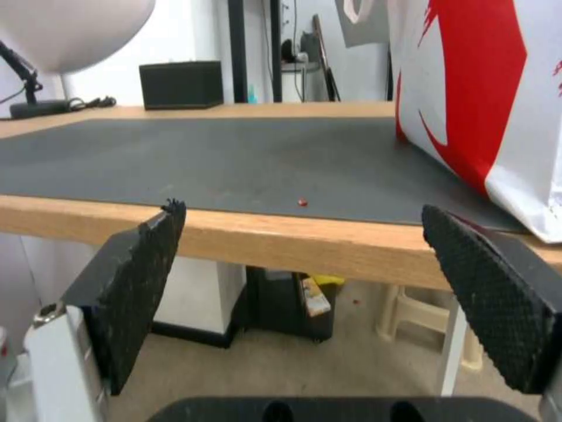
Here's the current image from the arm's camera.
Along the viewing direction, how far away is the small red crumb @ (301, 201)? approx. 10.0 inches
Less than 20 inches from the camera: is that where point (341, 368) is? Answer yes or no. no
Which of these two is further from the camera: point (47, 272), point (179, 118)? point (47, 272)
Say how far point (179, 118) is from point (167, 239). approx. 24.6 inches
